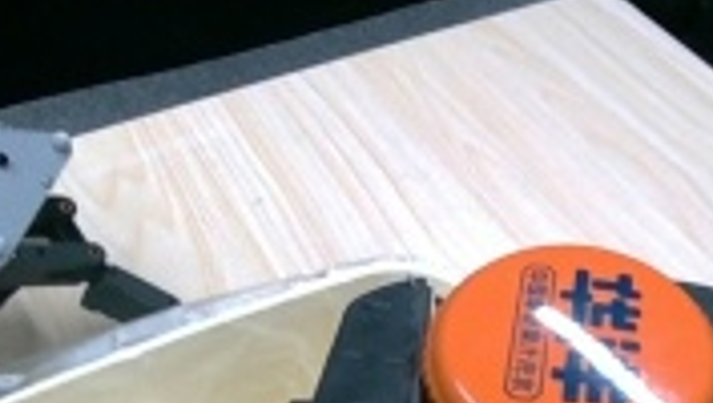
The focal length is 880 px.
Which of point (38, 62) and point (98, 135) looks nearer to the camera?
point (98, 135)

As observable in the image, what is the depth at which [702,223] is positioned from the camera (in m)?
0.434

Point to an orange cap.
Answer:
(578, 360)

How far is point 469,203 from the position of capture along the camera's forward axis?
44.5 centimetres

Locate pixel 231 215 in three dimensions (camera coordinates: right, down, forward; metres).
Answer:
(-0.060, 0.008, 0.441)

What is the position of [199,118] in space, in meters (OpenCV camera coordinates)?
(-0.083, -0.043, 0.493)

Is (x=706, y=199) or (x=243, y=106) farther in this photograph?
(x=243, y=106)

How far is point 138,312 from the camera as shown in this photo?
0.369m

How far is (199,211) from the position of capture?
0.443 m

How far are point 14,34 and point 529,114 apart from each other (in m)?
0.889

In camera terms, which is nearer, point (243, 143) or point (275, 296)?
point (275, 296)

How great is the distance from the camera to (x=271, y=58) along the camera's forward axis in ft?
4.425

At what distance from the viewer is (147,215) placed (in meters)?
0.441

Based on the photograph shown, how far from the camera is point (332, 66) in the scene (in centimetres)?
52.8

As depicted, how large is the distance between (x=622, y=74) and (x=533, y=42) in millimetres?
59

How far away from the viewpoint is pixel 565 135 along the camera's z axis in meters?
0.485

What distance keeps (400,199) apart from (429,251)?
38 mm

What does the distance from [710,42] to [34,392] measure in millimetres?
1563
